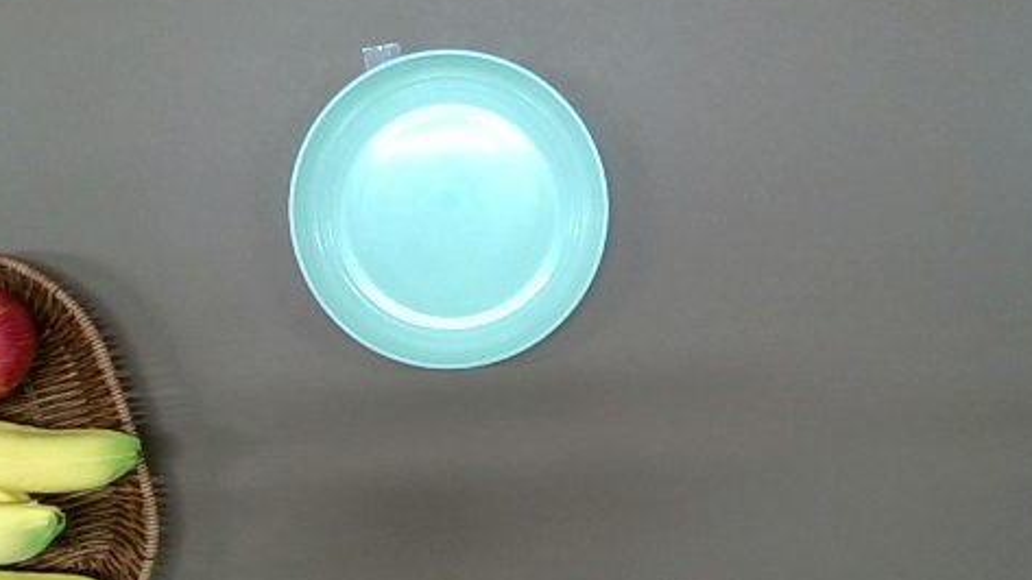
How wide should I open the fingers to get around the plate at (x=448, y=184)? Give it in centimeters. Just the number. 19.8
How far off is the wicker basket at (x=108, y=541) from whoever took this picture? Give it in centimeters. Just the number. 56.4
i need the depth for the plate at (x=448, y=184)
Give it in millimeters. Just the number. 540
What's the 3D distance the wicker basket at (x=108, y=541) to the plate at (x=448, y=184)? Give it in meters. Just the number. 0.330
